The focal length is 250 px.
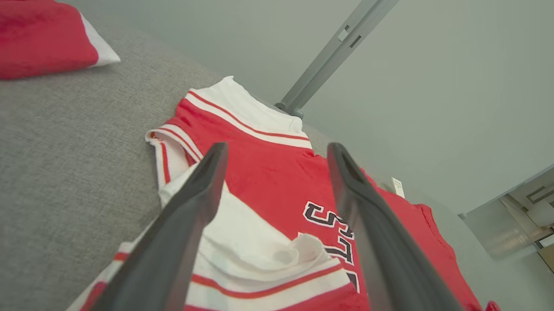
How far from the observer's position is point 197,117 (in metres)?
0.219

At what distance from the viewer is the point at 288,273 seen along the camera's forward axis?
0.162 m

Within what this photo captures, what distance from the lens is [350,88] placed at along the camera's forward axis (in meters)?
0.580

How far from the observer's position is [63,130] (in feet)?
0.477

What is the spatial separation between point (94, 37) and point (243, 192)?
180 millimetres

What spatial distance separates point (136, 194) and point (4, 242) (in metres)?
0.062

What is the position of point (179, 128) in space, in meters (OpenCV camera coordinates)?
(-0.076, -0.021, 0.189)

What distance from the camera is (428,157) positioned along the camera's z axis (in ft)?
2.464

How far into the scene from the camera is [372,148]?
2.350 ft

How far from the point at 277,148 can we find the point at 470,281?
1.195ft

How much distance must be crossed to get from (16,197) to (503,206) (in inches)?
159.61

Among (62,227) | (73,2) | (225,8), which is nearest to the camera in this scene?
(62,227)

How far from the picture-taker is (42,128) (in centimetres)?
13.8

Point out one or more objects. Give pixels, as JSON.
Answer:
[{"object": "white sleeve", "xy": [249, 246]}]

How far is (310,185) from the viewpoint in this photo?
0.843 feet

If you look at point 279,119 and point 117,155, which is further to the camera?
point 279,119

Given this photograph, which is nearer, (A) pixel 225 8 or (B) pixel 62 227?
(B) pixel 62 227

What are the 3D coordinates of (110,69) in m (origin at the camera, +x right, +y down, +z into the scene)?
(-0.143, -0.074, 0.199)
